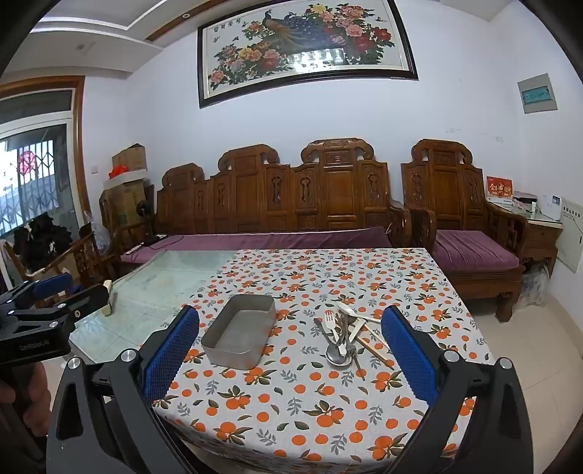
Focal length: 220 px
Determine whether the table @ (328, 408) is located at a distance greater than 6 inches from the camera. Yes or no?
yes
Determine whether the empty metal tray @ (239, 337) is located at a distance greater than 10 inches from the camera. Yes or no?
yes
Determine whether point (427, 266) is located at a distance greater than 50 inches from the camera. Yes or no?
no
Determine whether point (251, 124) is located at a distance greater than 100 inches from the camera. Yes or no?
no
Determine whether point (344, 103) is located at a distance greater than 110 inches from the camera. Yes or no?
no
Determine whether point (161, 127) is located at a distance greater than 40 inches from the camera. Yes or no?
yes
